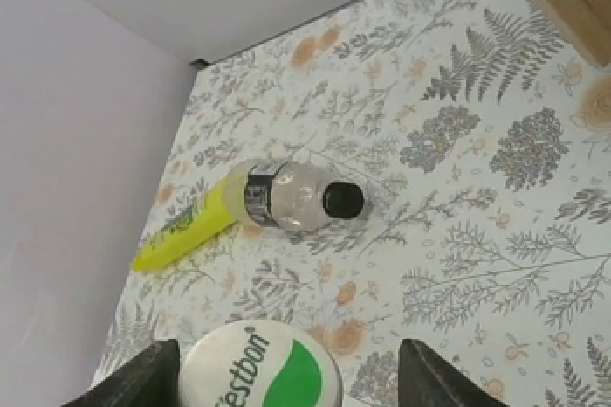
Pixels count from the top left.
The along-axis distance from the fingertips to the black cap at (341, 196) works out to 32 cm.
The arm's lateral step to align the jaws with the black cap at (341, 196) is 4 cm to the right.
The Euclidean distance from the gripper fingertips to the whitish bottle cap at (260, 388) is 2 cm.
